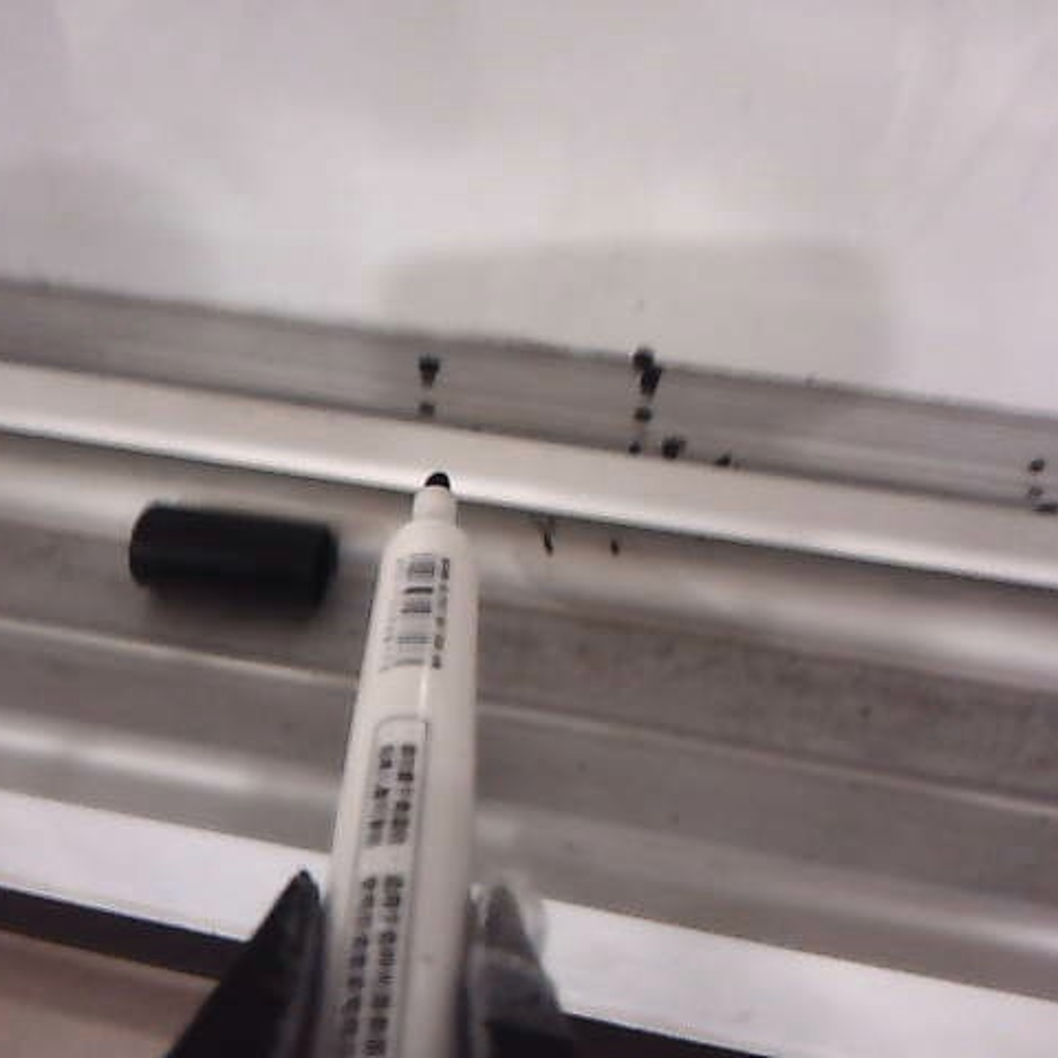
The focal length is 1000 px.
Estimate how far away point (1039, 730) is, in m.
0.152
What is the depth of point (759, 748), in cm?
15.0
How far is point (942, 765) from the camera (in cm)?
14.7
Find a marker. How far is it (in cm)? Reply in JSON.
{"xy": [404, 774], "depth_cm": 10.8}
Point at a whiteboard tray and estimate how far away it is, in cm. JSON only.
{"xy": [821, 728], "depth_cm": 15.2}
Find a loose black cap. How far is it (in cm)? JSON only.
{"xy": [230, 549], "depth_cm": 17.1}
